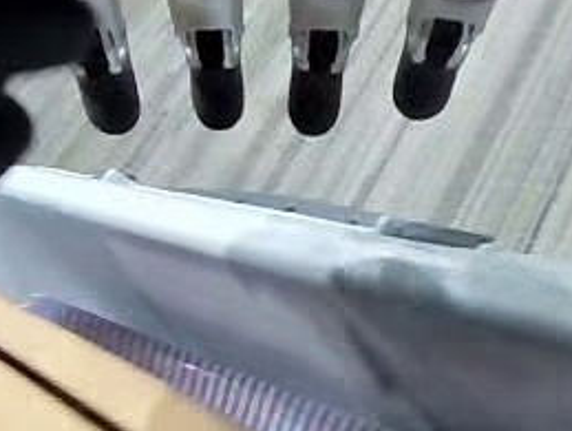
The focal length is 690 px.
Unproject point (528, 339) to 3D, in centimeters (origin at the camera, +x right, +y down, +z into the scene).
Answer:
(4.5, 2.3, 13.4)

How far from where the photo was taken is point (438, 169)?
0.84 metres

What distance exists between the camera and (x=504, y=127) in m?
0.82

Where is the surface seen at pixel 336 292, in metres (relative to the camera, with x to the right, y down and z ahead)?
(0.012, 0.019, 0.169)

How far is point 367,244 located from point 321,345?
33 mm

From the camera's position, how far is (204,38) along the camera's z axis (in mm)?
182

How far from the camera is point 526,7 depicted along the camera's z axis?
2.913 feet

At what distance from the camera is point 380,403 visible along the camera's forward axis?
0.560ft

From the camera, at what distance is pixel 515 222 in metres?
0.75

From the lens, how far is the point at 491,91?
2.797ft

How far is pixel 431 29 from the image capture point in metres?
0.15

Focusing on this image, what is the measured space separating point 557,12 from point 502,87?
116 millimetres

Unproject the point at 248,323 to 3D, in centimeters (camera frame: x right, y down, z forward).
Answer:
(-1.1, 3.2, 20.4)

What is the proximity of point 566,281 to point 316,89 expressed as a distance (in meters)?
0.08

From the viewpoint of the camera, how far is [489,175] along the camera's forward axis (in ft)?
2.62
